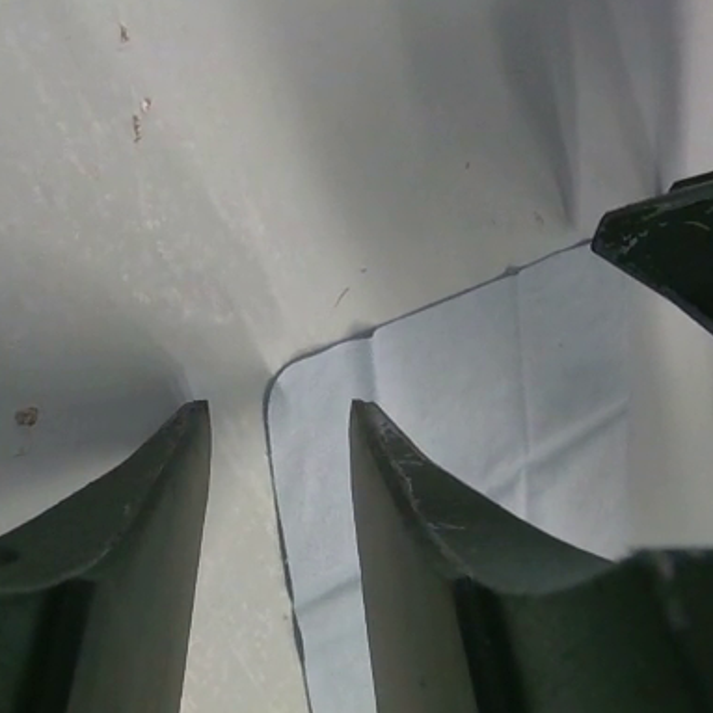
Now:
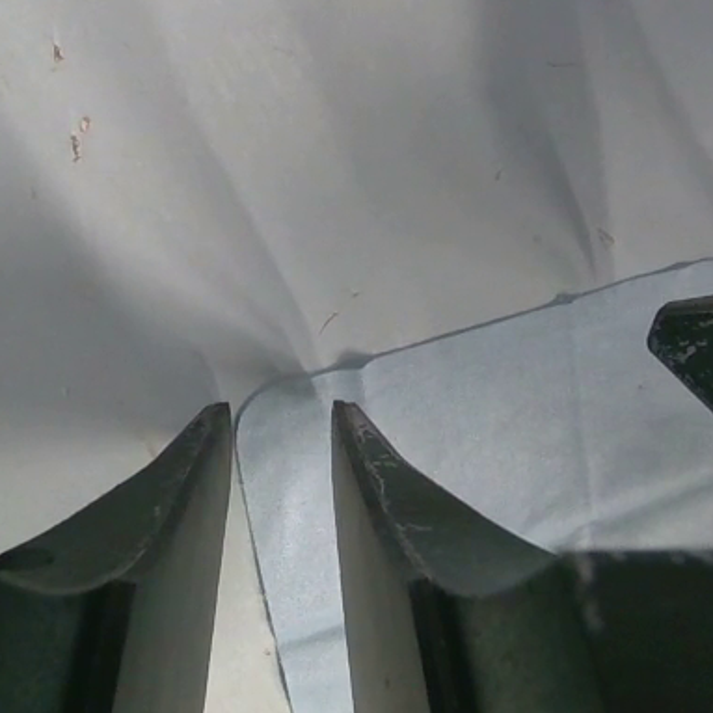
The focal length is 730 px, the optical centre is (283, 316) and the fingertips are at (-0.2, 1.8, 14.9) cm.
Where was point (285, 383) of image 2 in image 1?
[307, 356]
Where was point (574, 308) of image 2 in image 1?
[519, 278]
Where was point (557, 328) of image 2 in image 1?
[507, 297]
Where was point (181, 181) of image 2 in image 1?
[227, 163]
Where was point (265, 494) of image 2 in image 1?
[289, 462]
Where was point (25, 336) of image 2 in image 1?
[82, 320]
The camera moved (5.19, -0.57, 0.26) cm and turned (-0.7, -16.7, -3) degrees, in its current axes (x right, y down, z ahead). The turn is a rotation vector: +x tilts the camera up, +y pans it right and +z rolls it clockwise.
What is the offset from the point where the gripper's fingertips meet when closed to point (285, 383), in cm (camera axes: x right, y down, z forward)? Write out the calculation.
Same point in image 1: (307, 356)
Lens distortion: small
Without the rotation = (307, 356) rotated by (0.7, 16.7, 3) degrees = (526, 356)
Disparity in x = 526 - 285 = 241 px
Pixels from centre = 526 - 283 = 243 px
Depth = (focal length · move right - pixels from centre · move ahead) / disparity = (730 · 5.19 - 243 · 0.26) / 241 = (3788.7 - 63.18) / 241 = 3725.52 / 241 = 15.5 cm
Right of the camera = (x - centre x) · depth / focal length = (285 - 283) · 15.5 / 730 = 0.0 cm
Down from the camera = (y - centre y) · depth / focal length = (383 - 316) · 15.5 / 730 = 1.4 cm
From the fingertips = (right, down, depth) - fingertips = (0.0, 1.4, 15.5) - (-0.2, 1.8, 14.9) = (0.2, -0.4, 0.6) cm
Between the fingers? maybe
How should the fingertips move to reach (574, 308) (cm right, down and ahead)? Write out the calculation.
Same point in image 1: (519, 278)
Lens distortion: small
Without the rotation = (519, 278) rotated by (0.7, 16.7, 3) degrees = (789, 283)
Disparity in x = 789 - 574 = 215 px
Pixels from centre = 789 - 283 = 506 px
Depth = (focal length · move right - pixels from centre · move ahead) / disparity = (730 · 5.19 - 506 · 0.26) / 215 = (3788.7 - 131.56) / 215 = 3657.14 / 215 = 17.0 cm
Right of the camera = (x - centre x) · depth / focal length = (574 - 283) · 17.0 / 730 = 6.8 cm
Down from the camera = (y - centre y) · depth / focal length = (308 - 316) · 17.0 / 730 = -0.2 cm
From the fingertips = (right, down, depth) - fingertips = (6.8, -0.2, 17.0) - (-0.2, 1.8, 14.9) = (7.0, -2.0, 2.1) cm
Between the fingers? no
